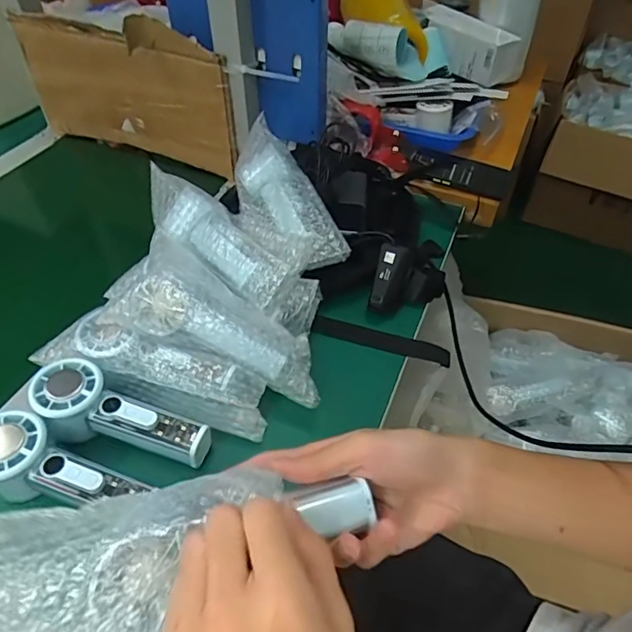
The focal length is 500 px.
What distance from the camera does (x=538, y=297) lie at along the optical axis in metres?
2.00

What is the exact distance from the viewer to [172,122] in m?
0.71

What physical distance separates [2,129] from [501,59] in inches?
33.33

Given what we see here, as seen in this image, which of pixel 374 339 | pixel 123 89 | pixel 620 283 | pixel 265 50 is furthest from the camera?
pixel 620 283

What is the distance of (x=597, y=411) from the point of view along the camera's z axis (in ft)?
2.71

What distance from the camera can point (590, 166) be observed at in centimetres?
147.3

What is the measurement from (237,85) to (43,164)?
0.39 m

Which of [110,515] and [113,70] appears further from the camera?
[113,70]

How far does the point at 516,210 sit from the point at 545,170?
0.648ft

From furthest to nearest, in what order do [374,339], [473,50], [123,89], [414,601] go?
[473,50], [123,89], [374,339], [414,601]

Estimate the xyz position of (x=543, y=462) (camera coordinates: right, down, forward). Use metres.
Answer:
(0.159, 0.101, 0.344)

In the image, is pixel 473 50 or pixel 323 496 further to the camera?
pixel 473 50

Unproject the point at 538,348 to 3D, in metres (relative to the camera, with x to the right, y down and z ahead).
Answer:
(0.420, 0.060, 0.921)

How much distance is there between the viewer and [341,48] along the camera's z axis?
776mm

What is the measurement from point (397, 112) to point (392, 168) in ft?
0.38

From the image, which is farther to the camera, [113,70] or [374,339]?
[113,70]

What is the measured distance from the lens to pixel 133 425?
43.6cm

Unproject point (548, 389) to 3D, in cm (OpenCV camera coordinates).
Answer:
(40.0, 12.5, 84.2)

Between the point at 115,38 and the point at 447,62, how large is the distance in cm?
55.1

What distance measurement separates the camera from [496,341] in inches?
39.06

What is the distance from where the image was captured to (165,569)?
0.840 ft

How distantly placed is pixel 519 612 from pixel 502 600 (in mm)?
15

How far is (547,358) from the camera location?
90.1cm
